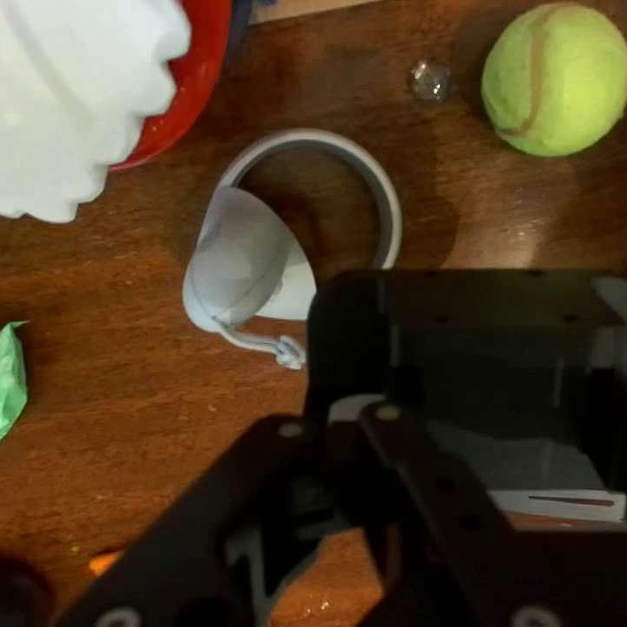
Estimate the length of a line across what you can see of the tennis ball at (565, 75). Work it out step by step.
Real size ≈ 6.1 cm
Edges: (488, 114), (626, 45)
Apparent size = sqrt((626 - 488)^2 + (114 - 45)^2) = 154 px
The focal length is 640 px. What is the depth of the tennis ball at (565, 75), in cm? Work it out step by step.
Distance = focal length * real size / apparent size = 640 * 6.1 / 154 = 25.4 cm
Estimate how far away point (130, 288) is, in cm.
34.4
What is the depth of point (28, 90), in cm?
20.9
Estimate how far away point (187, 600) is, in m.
0.08
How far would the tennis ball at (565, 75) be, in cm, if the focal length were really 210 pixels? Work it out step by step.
Distance = focal length * real size / apparent size = 210 * 6.1 / 154 = 8.3 cm
